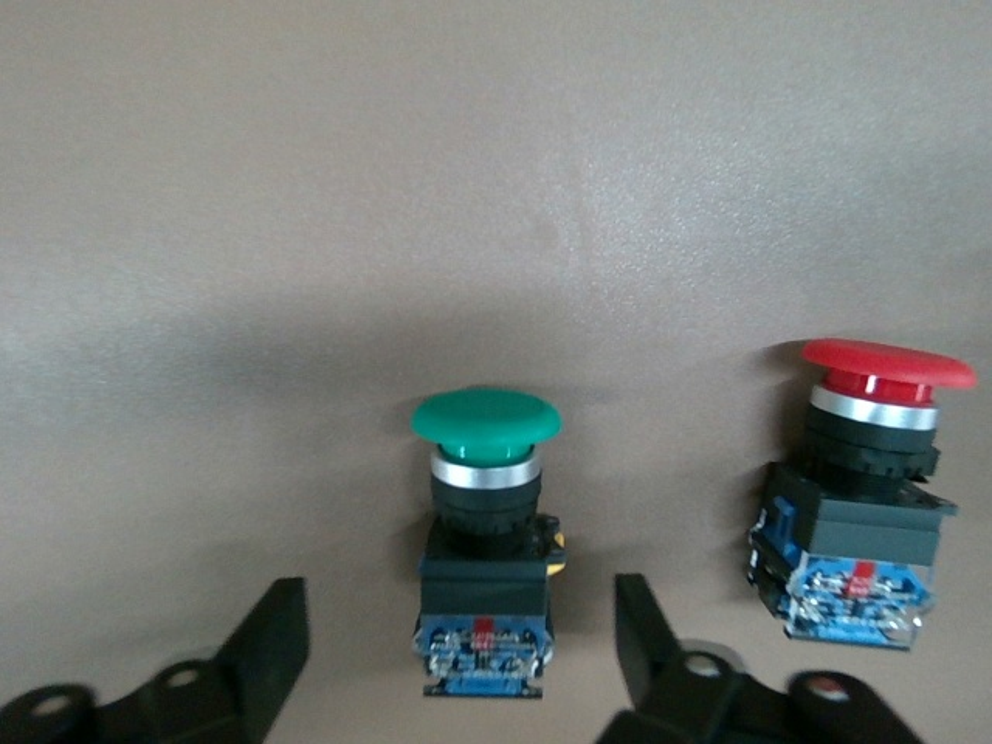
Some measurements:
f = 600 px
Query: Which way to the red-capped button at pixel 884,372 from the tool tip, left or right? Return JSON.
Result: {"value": "right"}
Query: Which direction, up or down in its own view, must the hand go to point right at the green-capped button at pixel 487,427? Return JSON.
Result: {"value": "up"}
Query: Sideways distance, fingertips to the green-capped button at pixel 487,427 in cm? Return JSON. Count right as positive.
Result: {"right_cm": 0.8}
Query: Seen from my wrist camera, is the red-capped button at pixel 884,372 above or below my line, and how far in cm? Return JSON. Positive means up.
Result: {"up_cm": 6.2}
